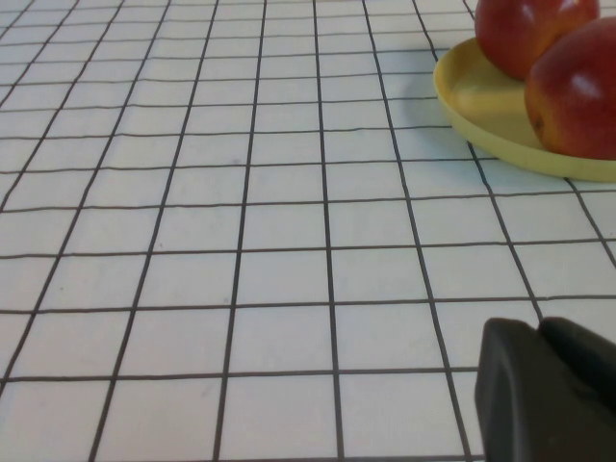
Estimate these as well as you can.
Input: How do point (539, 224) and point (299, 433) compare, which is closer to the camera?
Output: point (299, 433)
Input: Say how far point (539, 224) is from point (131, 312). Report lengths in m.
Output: 0.223
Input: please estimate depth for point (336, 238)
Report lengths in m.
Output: 0.324
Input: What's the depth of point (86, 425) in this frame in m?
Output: 0.245
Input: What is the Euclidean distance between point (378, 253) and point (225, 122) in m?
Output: 0.175
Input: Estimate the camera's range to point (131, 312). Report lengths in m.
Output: 0.291
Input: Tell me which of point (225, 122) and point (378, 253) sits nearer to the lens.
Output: point (378, 253)
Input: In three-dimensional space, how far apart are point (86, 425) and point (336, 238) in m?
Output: 0.156
